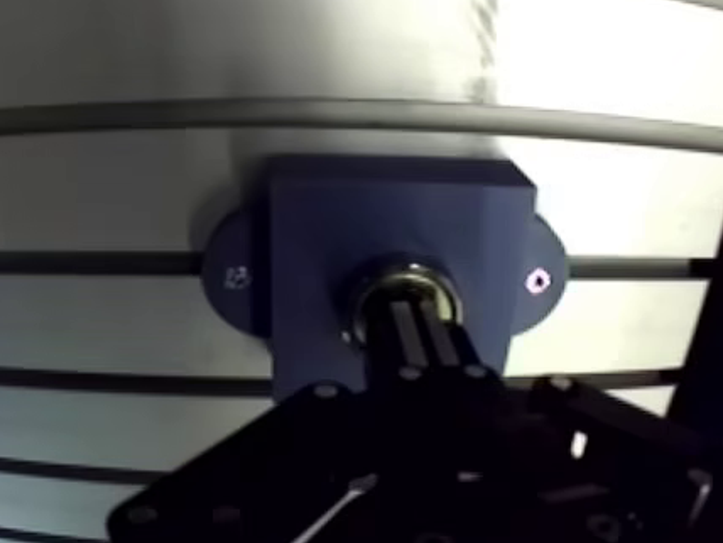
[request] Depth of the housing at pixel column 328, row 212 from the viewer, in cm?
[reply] 17.6 centimetres
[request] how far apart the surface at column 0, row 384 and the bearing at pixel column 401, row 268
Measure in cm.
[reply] 16.4 centimetres
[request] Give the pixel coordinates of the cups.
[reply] I can't spot any cups.
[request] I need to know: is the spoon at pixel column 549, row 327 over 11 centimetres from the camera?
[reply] This image doesn't seem to have a spoon in it.
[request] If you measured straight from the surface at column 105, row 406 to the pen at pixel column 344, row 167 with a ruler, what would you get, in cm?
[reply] I can't spot any pen.
